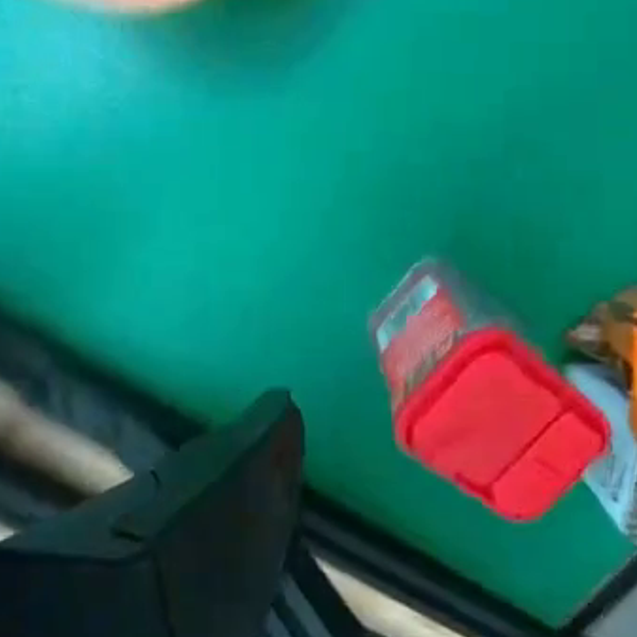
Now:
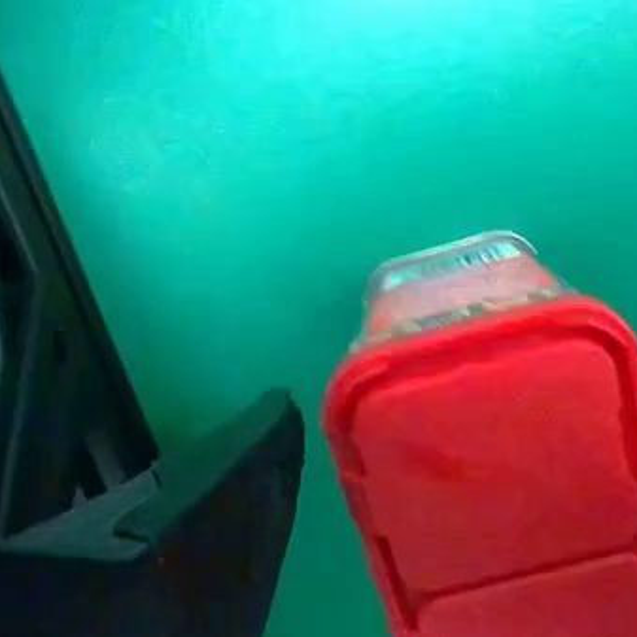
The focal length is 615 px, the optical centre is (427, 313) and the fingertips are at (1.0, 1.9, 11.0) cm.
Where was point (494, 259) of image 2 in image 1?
[426, 301]
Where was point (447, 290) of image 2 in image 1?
[413, 339]
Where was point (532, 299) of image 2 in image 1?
[454, 341]
